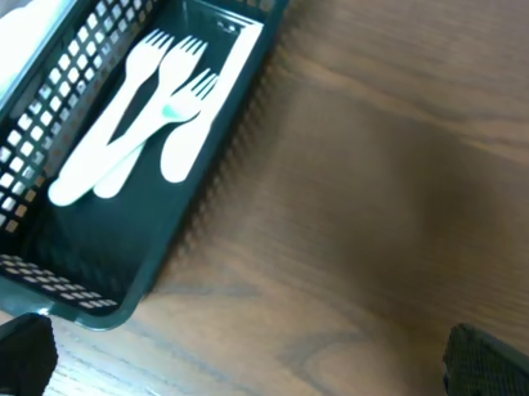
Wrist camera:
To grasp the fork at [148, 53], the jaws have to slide left.
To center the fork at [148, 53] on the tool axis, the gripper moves 3.3 inches to the left and 1.5 inches up.
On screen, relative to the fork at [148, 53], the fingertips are lower.
